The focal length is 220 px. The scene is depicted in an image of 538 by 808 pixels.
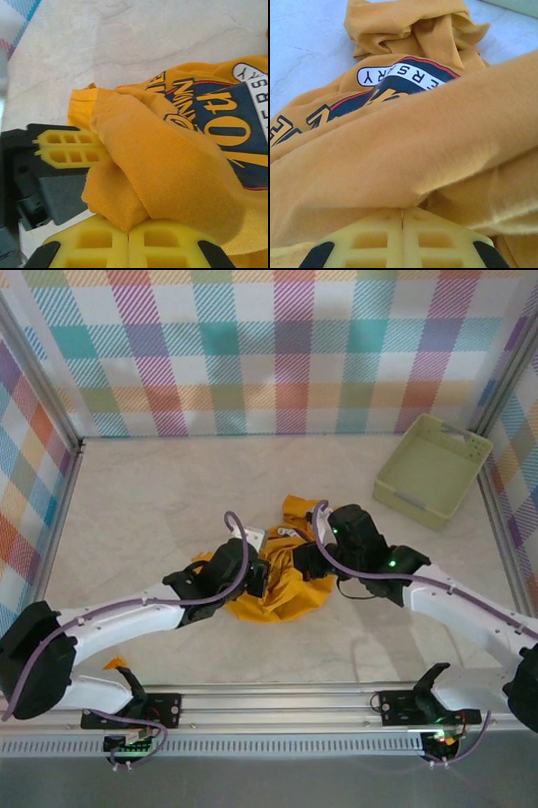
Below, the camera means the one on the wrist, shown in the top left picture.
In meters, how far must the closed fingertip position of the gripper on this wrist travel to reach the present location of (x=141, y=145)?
0.031

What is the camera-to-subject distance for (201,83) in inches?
9.62

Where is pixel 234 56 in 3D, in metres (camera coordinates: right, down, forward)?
(0.127, -0.098, 0.281)

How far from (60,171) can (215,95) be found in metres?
0.159

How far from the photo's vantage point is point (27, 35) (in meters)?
0.551

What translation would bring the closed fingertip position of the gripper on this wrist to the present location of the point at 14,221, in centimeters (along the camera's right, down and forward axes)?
(-6.1, 1.1, 2.0)

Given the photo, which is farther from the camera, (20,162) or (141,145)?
(20,162)

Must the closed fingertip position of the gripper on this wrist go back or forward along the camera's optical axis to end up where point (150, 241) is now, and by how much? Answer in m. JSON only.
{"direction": "back", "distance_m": 0.021}

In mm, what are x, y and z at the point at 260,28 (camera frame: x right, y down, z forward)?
(156, -131, 276)

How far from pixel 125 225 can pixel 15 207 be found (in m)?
0.085

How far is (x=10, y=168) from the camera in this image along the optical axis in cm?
12.5

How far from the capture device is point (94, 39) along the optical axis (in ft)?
1.380

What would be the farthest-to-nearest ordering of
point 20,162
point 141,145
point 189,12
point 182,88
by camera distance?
point 189,12 → point 182,88 → point 20,162 → point 141,145

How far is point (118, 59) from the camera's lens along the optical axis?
0.375 m

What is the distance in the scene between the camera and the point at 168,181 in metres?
0.082

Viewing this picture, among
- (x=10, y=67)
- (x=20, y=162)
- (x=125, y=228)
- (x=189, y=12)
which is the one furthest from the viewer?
(x=10, y=67)

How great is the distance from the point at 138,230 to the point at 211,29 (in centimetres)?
31.4

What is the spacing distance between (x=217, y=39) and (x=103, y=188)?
290 mm

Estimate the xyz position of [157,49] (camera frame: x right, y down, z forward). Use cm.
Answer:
(3.6, -13.1, 34.2)

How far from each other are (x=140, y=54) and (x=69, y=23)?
0.225 meters

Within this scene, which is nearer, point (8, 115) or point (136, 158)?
point (136, 158)

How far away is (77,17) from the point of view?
469mm

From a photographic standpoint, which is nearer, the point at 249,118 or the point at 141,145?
the point at 141,145

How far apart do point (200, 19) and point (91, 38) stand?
209 mm

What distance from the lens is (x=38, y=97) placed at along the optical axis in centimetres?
45.0

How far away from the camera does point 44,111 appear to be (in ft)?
1.401

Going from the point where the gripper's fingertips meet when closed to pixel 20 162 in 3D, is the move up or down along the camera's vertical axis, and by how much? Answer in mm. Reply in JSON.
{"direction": "up", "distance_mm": 19}
